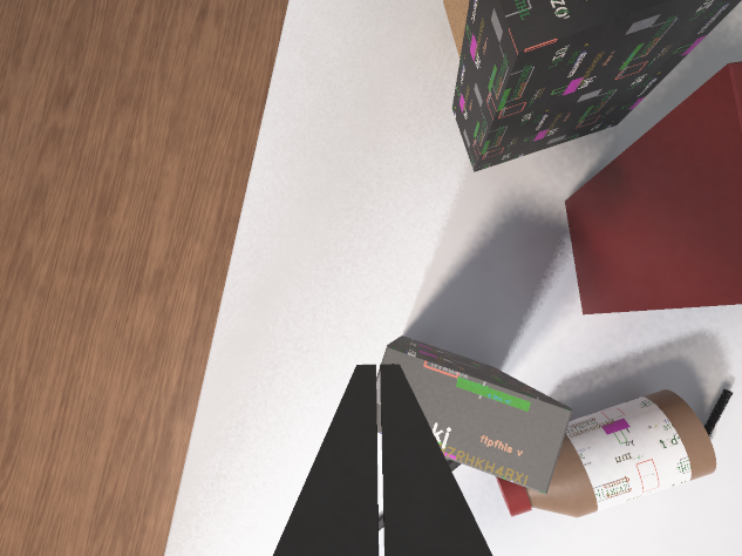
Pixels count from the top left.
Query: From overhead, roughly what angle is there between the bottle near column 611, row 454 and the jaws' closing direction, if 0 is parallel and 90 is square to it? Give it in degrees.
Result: 18°
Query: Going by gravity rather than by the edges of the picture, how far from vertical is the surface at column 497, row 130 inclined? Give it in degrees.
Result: 0°
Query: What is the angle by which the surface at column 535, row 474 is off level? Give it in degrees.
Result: 0°
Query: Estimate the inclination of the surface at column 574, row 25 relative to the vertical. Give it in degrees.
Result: 89°
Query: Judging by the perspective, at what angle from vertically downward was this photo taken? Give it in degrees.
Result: 8°
